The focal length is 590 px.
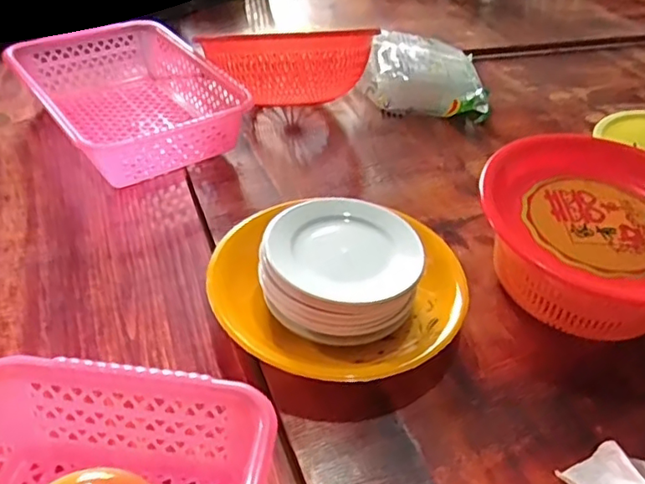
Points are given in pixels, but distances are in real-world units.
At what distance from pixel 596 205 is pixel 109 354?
504mm

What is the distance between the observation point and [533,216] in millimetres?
599

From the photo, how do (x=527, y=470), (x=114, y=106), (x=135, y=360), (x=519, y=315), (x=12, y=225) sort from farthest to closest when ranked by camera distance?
1. (x=114, y=106)
2. (x=12, y=225)
3. (x=519, y=315)
4. (x=135, y=360)
5. (x=527, y=470)

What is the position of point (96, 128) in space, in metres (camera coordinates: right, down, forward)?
(-0.297, -0.150, 0.800)

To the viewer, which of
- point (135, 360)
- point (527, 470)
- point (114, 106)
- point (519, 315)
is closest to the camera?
point (527, 470)

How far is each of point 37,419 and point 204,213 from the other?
31.3 cm

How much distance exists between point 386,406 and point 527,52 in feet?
2.787

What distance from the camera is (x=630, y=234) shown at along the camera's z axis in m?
0.572

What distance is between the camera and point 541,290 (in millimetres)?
547

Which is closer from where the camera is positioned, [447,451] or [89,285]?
[447,451]

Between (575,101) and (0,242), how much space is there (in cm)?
86.4

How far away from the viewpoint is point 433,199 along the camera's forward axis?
735 mm

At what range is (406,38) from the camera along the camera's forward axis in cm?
96.5

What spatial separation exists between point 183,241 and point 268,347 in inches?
7.37

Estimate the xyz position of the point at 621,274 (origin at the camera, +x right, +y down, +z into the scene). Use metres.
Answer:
(0.280, 0.030, 0.530)

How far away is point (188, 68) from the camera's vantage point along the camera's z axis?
832 millimetres

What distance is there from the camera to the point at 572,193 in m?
0.622

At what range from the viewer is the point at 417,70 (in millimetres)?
890

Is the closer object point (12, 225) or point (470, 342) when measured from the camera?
point (470, 342)

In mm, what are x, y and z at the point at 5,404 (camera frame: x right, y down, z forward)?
(-223, 115, 433)

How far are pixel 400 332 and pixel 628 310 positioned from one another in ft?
0.681

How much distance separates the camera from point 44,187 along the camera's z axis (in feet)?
2.330

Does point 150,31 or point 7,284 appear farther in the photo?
point 150,31
